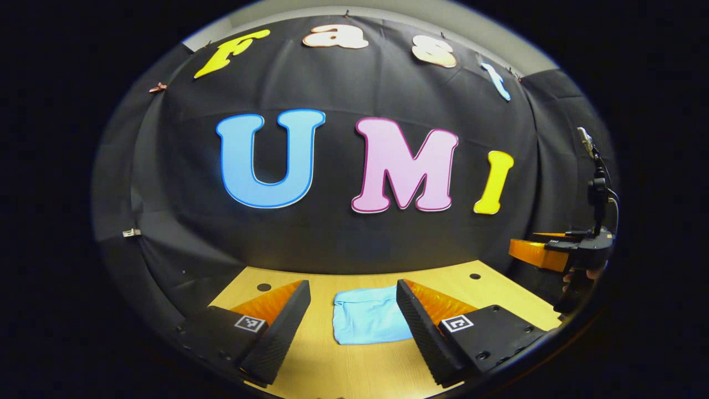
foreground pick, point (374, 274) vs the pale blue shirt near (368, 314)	pale blue shirt near (368, 314)
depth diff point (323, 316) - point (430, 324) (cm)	33.3
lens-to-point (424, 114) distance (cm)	45.5
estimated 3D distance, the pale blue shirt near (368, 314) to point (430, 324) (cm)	45.6
